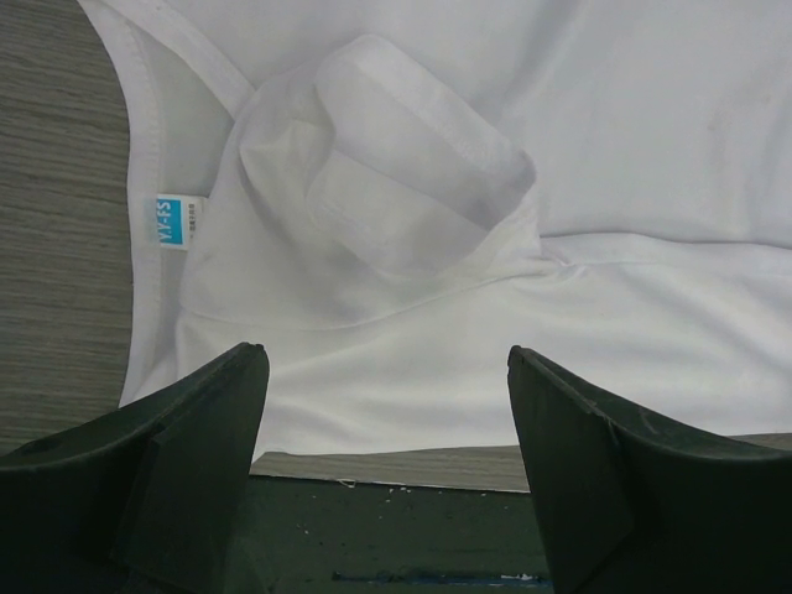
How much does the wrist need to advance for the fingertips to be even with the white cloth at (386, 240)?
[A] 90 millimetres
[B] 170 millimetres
A
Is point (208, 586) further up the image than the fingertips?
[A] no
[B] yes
A
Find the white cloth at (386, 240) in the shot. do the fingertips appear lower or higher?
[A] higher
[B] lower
B
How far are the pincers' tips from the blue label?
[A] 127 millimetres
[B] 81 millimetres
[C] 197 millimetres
A
